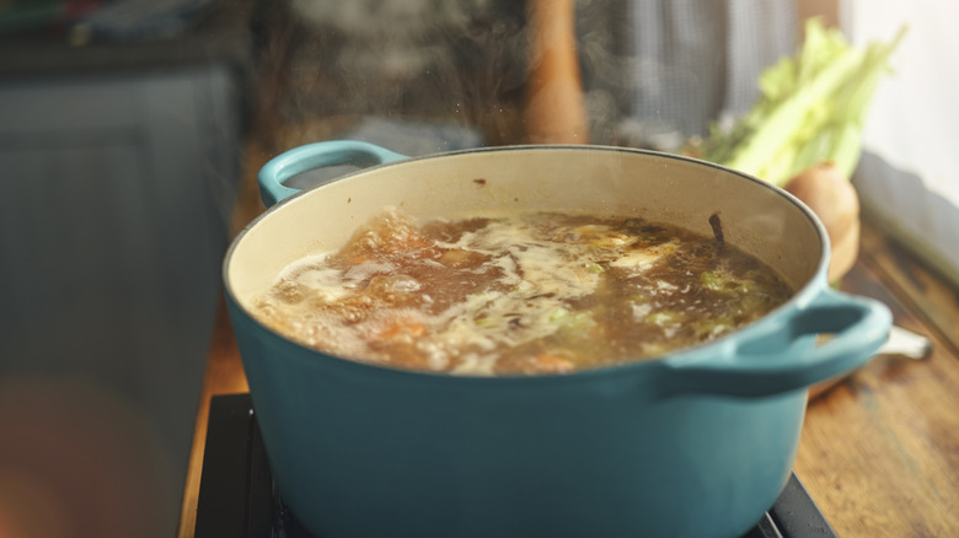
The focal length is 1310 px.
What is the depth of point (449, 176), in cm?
71.5
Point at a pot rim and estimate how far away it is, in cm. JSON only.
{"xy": [546, 378], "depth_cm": 49.1}
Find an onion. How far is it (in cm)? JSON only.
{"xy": [831, 211], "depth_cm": 82.9}
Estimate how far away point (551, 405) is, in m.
0.496
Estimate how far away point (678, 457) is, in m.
0.522
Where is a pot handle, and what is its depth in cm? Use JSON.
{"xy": [788, 350], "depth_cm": 53.3}
